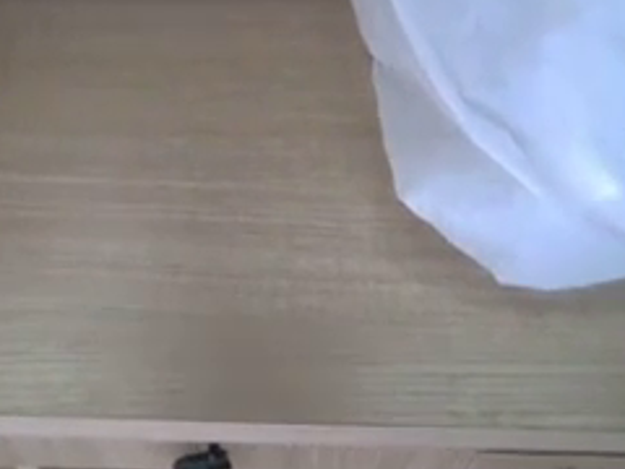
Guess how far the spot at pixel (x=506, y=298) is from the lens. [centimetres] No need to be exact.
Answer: 45 centimetres.
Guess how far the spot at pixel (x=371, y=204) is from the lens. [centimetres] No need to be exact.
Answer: 47 centimetres.
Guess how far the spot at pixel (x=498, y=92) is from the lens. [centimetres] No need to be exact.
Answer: 41 centimetres.
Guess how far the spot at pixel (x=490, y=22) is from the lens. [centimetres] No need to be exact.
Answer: 40 centimetres.
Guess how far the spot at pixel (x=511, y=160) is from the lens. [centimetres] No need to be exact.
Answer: 41 centimetres.
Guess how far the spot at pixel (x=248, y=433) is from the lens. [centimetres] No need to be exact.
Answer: 41 centimetres.
